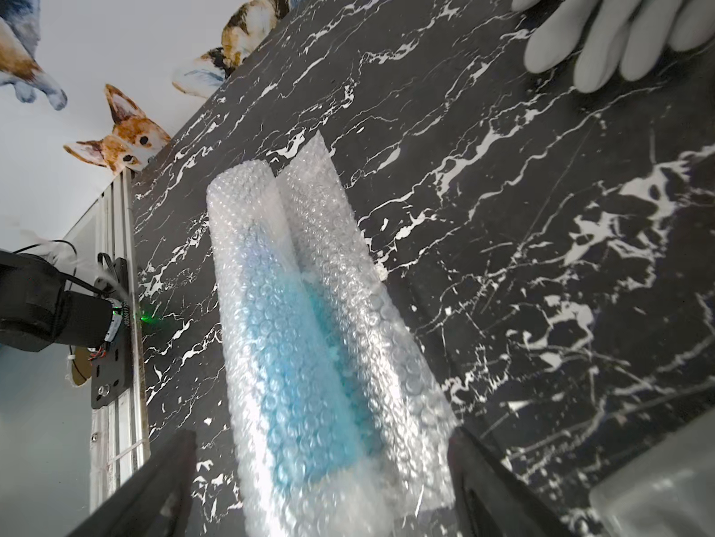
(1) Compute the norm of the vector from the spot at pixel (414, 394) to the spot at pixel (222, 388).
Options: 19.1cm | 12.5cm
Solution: 19.1cm
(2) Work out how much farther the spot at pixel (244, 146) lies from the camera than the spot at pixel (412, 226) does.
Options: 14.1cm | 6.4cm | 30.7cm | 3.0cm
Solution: 14.1cm
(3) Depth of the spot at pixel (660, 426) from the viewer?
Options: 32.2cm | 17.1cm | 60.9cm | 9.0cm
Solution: 17.1cm
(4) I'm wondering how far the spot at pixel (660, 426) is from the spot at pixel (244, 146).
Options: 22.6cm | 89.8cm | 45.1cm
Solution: 45.1cm
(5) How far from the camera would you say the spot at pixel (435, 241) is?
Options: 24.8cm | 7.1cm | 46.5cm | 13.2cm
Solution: 24.8cm
